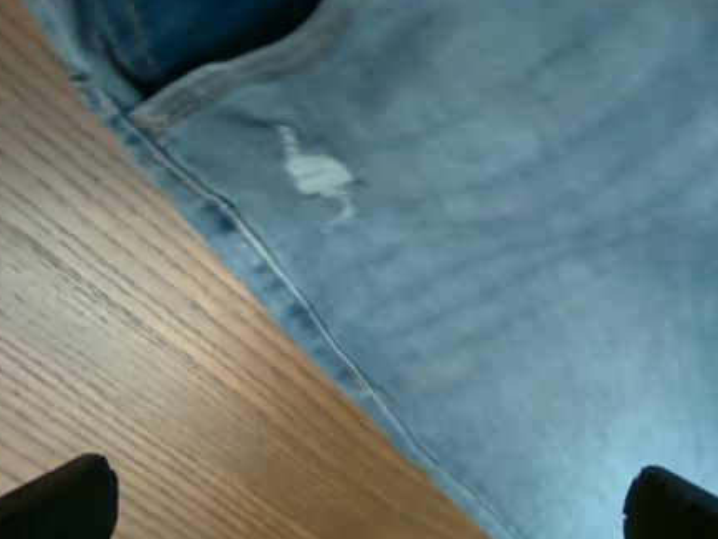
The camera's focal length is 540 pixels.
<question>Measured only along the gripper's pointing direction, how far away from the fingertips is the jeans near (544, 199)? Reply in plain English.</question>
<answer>Moving straight along its axis, the tool tip reaches the level of the jeans after 146 mm.</answer>
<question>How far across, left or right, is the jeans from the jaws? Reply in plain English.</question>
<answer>The TCP must translate sideways to align with the jeans, by 70 mm to the right.</answer>
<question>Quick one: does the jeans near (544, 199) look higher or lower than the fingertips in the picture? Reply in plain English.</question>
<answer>The jeans near (544, 199) is higher in the picture.</answer>
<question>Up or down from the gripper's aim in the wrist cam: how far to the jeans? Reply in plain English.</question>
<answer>The TCP, moving up or down in the tool frame to center on the jeans, needs to go 10 mm up.</answer>
